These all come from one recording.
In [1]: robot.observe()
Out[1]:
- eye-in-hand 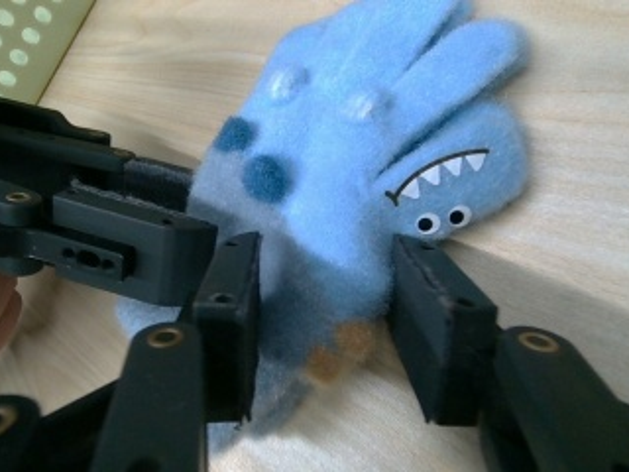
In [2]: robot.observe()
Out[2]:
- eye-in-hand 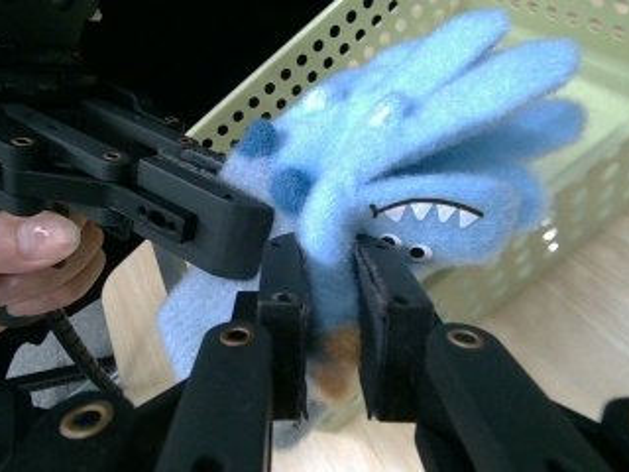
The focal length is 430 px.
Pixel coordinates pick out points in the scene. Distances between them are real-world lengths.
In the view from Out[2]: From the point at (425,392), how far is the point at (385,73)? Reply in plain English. Roughly 3 inches.
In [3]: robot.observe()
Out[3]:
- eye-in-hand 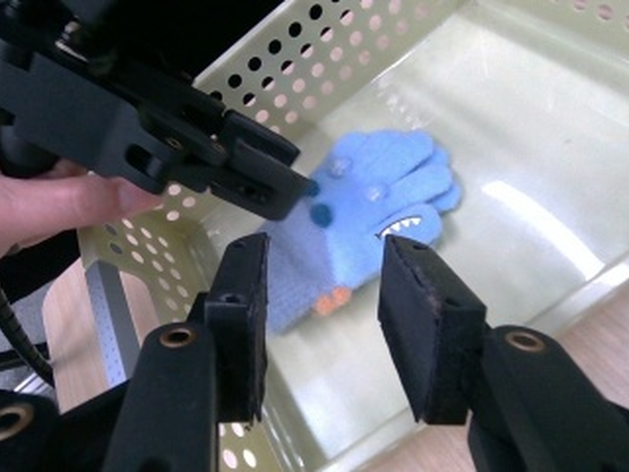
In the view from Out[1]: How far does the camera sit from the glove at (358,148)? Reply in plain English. Roughly 4 inches from the viewpoint.
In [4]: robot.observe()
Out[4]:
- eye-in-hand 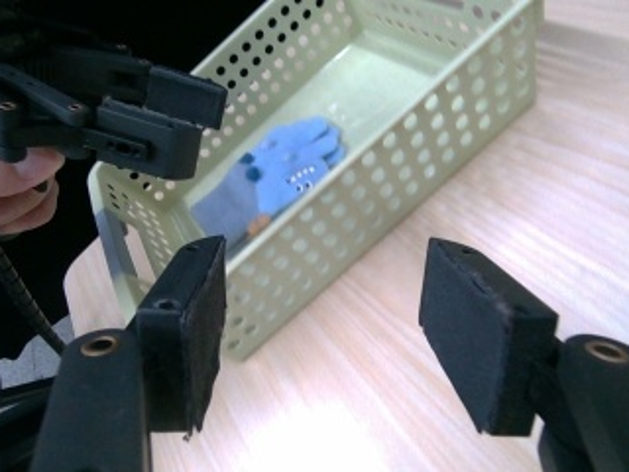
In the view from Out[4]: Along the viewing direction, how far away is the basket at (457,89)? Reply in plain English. Maybe 9 inches.
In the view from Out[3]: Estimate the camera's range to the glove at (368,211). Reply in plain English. It's 9 inches away.
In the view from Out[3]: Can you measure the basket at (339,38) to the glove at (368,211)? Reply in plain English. Straight line: 5 inches.
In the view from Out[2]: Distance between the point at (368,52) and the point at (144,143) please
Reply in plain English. My estimate is 9 inches.
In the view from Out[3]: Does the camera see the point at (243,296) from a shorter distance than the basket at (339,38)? Yes
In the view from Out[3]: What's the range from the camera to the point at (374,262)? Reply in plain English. Depth: 9 inches.
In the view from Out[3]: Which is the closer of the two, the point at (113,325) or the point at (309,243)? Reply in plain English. The point at (113,325) is closer.
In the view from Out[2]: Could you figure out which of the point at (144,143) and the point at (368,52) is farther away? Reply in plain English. Probably the point at (368,52).
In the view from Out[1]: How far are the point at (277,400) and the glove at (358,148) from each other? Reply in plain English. Approximately 3 inches.
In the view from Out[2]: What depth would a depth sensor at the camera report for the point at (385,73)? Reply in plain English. About 5 inches from the camera.
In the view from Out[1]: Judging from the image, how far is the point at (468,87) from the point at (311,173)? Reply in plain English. My estimate is 2 inches.
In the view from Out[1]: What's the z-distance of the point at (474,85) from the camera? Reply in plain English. It's roughly 4 inches from the lens.
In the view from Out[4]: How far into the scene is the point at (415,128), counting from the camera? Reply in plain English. The point at (415,128) sits about 9 inches away.
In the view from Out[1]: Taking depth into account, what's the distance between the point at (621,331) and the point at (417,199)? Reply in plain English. ~2 inches
